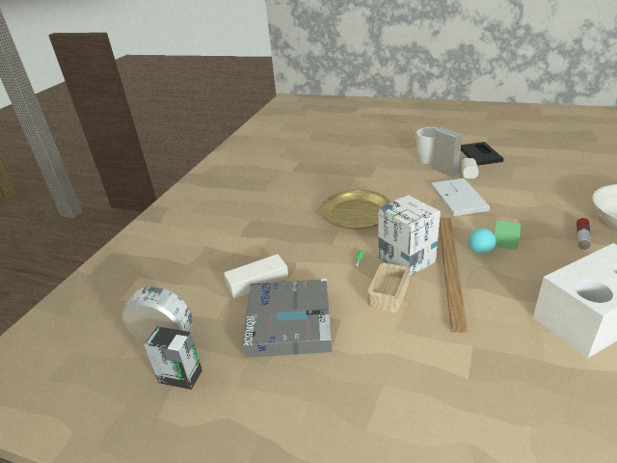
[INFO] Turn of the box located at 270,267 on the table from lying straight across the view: 26 degrees
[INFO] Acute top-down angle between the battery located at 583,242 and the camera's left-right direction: 67 degrees
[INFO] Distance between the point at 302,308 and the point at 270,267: 4.0in
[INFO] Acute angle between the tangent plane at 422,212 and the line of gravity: 89 degrees
